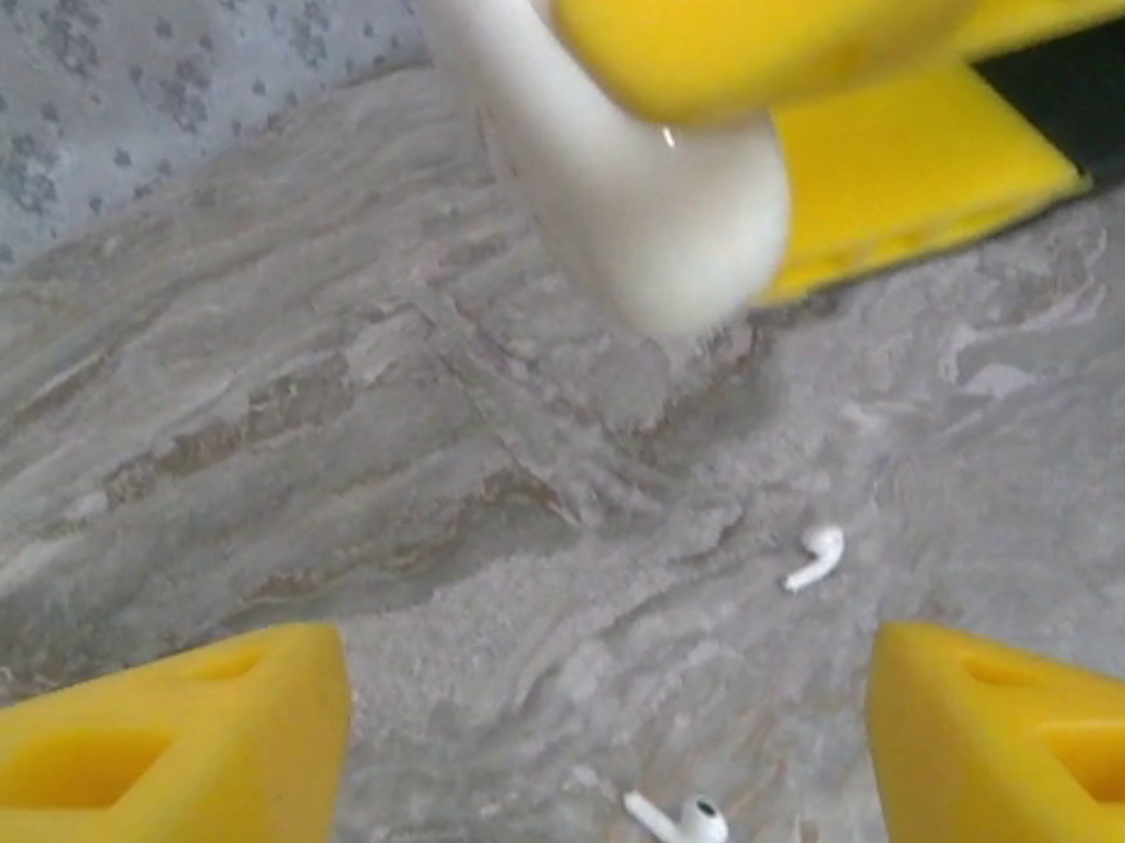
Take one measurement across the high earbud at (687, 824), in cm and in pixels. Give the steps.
Physical size ≈ 2.7 cm
Edges: (639, 821), (727, 828)
Size in the image = √((727 − 639)² + (828 − 821)²) = 88 px
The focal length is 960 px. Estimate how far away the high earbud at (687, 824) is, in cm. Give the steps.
Depth = focal length × physical size ÷ size in the image = 960 × 2.7 ÷ 88 = 29.5 cm
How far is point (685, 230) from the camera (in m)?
0.082
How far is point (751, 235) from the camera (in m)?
0.084
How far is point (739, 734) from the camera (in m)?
0.311
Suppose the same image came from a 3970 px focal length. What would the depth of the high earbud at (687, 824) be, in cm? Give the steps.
Depth = focal length × physical size ÷ size in the image = 3970 × 2.7 ÷ 88 = 121.8 cm
